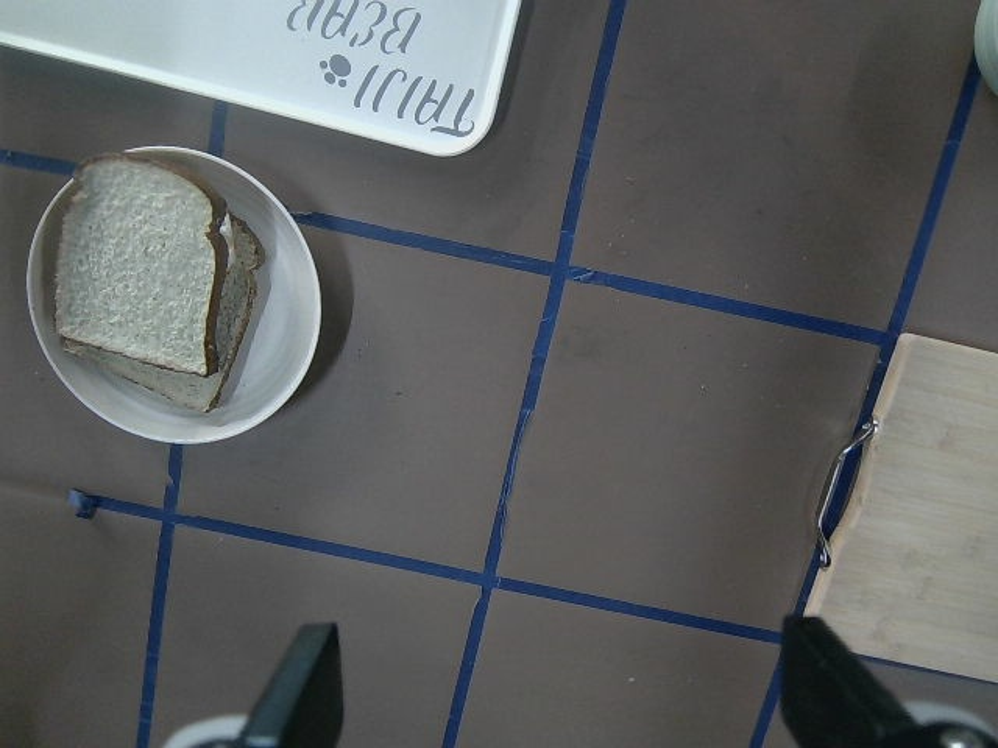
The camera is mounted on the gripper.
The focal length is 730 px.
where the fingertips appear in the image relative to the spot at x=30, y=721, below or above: Above
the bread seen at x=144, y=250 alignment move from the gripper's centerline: Left 9.4 inches, then up 4.0 inches
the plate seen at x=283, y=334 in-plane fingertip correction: Left 6.5 inches, then up 1.8 inches
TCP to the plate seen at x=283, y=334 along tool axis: 13.9 inches
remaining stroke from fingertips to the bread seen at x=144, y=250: 12.2 inches
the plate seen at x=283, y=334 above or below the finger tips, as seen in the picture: Above
